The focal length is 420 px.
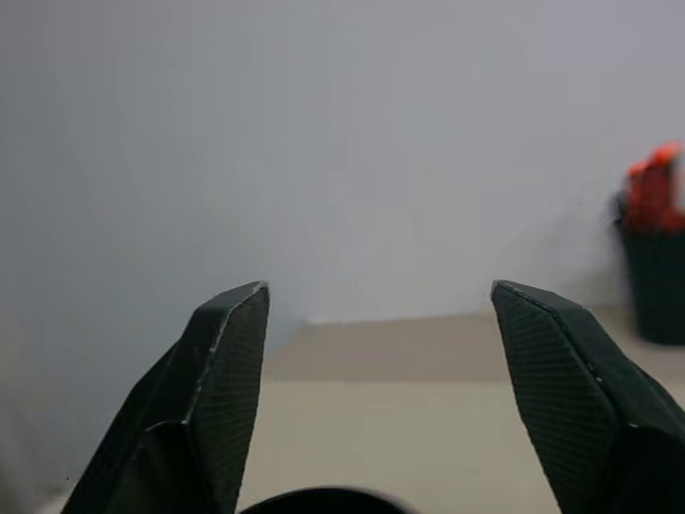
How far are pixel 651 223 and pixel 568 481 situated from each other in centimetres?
41.6

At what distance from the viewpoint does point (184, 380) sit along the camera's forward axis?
0.062m

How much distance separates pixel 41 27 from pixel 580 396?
1068 mm

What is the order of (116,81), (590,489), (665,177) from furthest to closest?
(116,81), (665,177), (590,489)

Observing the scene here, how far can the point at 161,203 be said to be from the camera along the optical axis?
2.620 feet

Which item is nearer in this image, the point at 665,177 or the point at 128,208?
the point at 665,177

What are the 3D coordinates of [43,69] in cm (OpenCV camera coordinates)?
(-58.8, -37.4, 82.8)

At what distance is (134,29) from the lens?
29.66 inches

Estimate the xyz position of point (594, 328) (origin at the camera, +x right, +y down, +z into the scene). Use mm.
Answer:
(42, 12, 70)

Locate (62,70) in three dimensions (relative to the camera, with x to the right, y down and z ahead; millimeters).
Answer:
(-540, -364, 811)

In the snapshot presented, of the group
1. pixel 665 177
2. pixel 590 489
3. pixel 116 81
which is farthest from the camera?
pixel 116 81

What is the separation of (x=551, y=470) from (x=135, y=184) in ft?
2.860

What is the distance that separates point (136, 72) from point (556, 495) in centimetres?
89.3

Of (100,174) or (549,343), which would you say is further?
(100,174)

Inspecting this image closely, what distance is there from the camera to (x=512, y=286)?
0.310ft

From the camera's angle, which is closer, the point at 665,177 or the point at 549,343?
the point at 549,343

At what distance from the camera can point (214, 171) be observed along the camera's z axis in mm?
756

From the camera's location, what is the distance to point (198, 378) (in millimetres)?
62

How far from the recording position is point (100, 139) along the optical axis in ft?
2.687

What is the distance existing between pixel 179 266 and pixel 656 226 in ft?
2.430

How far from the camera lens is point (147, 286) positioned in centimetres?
85.3

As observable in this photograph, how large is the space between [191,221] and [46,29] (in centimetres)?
46.7

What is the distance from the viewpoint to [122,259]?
86.2 centimetres
